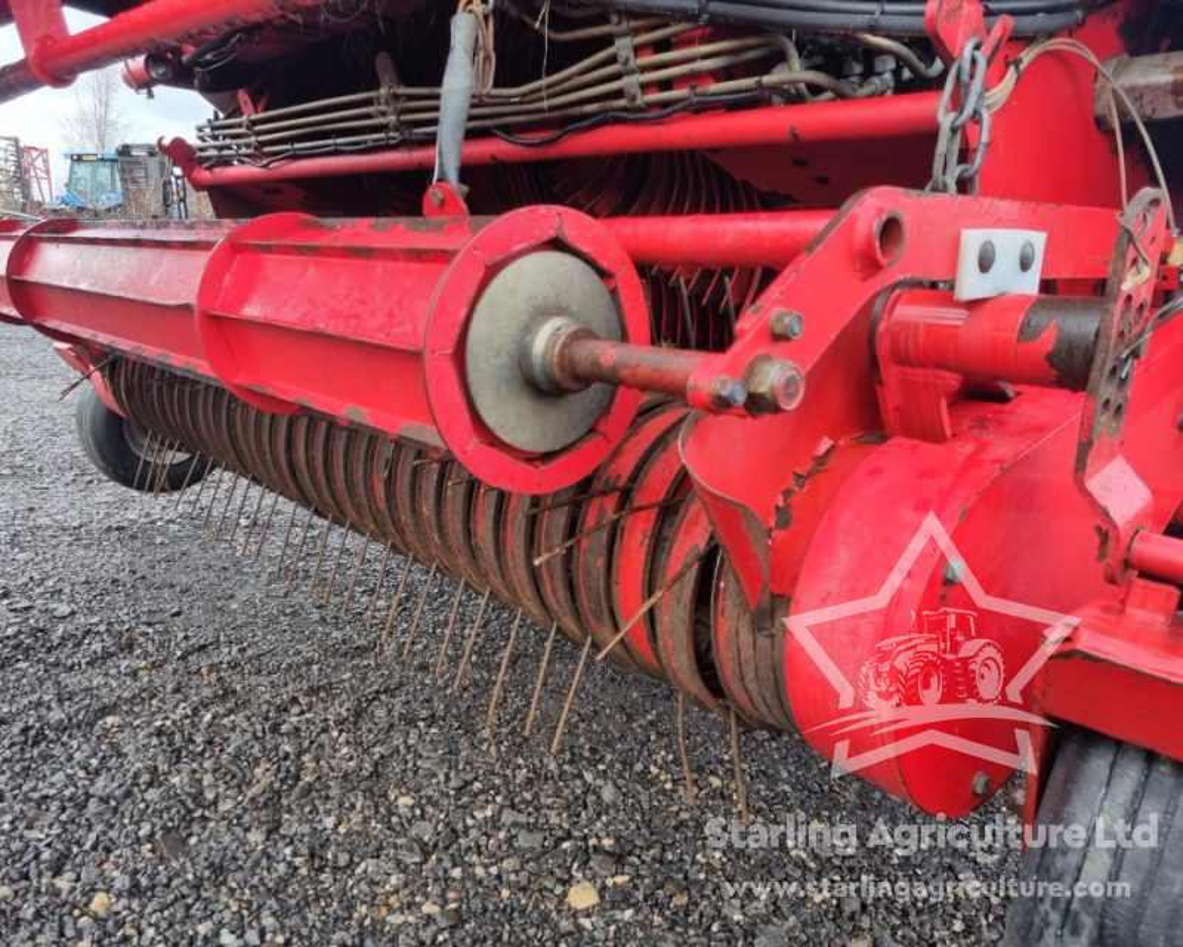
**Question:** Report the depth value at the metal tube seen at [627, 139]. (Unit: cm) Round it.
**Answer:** Somewhere near 230 cm.

